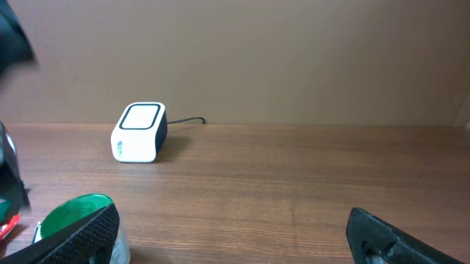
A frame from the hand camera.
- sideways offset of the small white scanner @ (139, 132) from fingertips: 0.184 meters left
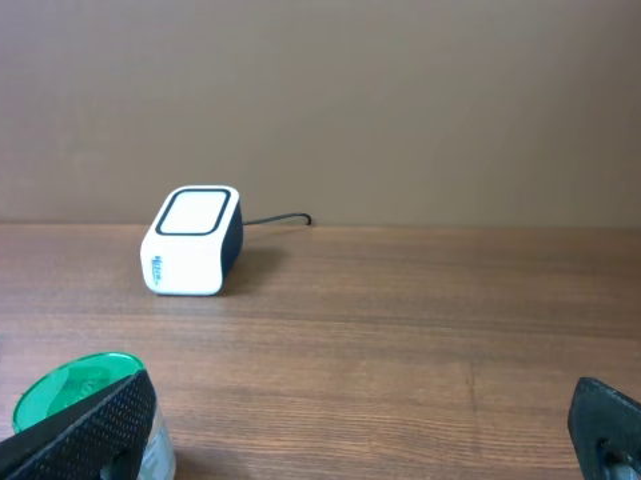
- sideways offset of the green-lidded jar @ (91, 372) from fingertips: 0.158 meters left
